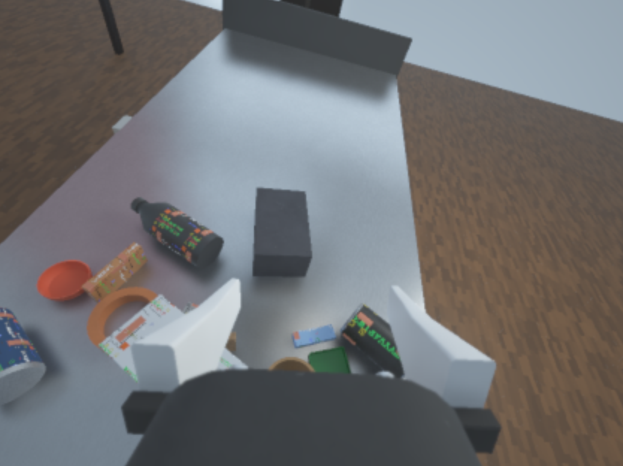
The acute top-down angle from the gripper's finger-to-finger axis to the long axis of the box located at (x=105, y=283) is 67 degrees.
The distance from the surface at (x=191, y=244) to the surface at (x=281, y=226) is 162 millimetres.
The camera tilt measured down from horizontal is 50 degrees.
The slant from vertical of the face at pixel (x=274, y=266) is 0 degrees.
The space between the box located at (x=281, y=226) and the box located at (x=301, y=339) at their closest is 107 millimetres.
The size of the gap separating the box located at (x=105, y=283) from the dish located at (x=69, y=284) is 16 millimetres.
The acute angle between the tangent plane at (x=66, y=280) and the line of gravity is 89 degrees.
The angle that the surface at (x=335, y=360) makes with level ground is 2 degrees.
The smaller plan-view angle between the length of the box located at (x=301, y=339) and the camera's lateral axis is 16 degrees.
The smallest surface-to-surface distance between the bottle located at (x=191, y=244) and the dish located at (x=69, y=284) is 104 millimetres.
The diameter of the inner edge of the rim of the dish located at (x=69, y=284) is 67 millimetres.
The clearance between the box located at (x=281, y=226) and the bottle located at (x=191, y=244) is 56 millimetres.
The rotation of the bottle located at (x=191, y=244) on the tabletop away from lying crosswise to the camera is 31 degrees.
